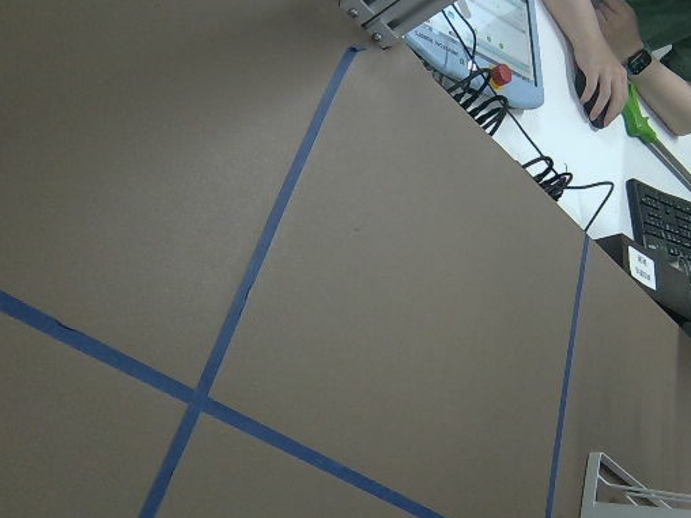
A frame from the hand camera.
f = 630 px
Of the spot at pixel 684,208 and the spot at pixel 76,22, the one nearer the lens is the spot at pixel 76,22.
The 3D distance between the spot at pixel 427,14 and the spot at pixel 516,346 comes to thirty-four centimetres.
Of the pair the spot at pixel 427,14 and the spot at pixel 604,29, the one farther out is the spot at pixel 604,29.
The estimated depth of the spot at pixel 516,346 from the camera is sixty-five centimetres.
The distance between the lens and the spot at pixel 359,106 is fifty-seven centimetres.
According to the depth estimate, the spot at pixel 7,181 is thirty-seven centimetres from the camera.
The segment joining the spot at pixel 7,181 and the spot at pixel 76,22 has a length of twelve centimetres.
